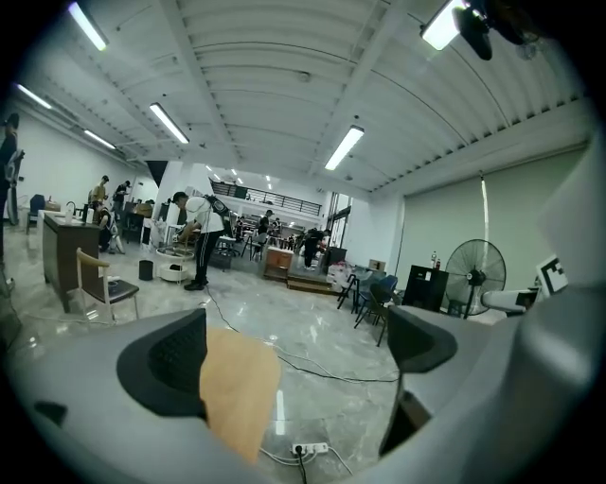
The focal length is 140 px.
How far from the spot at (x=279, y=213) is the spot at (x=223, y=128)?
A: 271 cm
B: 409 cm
A
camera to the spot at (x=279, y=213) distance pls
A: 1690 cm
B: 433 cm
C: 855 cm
B
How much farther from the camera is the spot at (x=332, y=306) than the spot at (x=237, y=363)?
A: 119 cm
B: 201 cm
B
